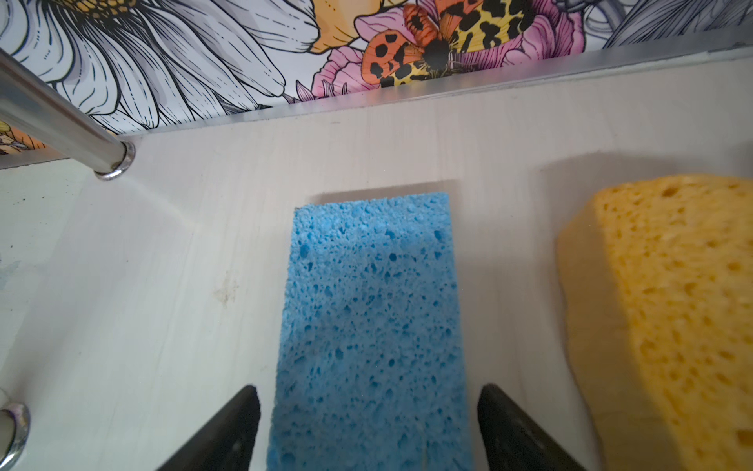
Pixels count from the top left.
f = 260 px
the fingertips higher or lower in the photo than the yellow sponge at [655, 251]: lower
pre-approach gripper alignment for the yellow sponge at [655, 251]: 9.0 cm right and 5.0 cm up
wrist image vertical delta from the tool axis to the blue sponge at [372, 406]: 0.5 cm down
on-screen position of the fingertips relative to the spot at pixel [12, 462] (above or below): above
